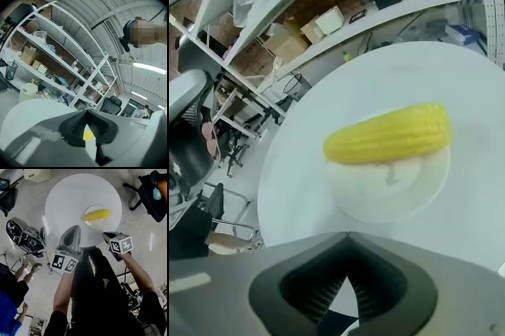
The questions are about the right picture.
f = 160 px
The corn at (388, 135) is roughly 0.053 m across.
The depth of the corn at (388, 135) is 0.155 m.
